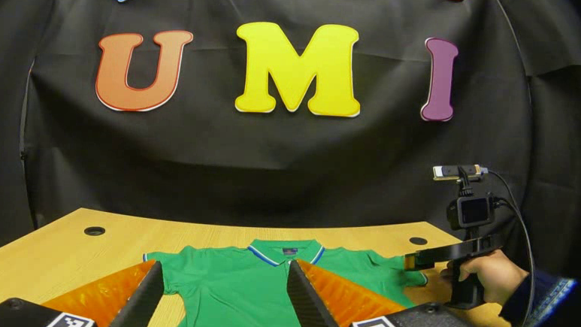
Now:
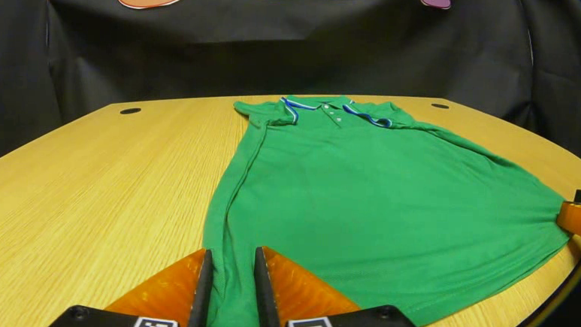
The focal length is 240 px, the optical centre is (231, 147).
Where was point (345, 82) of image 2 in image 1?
[324, 211]
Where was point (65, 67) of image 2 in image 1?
[39, 154]
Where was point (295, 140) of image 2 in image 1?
[239, 321]
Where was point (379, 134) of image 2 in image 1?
hidden
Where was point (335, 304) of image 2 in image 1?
on the gripper
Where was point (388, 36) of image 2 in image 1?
[379, 158]
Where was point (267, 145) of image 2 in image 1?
out of view
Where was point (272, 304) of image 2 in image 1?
on the gripper
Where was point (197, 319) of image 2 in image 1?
on the gripper
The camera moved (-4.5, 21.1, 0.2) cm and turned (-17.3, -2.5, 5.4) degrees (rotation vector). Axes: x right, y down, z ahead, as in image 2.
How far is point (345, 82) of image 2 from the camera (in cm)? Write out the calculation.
Match in image 1: (324, 211)
Lens distortion: too large to triangulate
Depth by eye: about 65.6 cm
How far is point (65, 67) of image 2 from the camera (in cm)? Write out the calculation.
Match in image 1: (39, 154)
Lens distortion: too large to triangulate
Depth by eye: about 68.0 cm
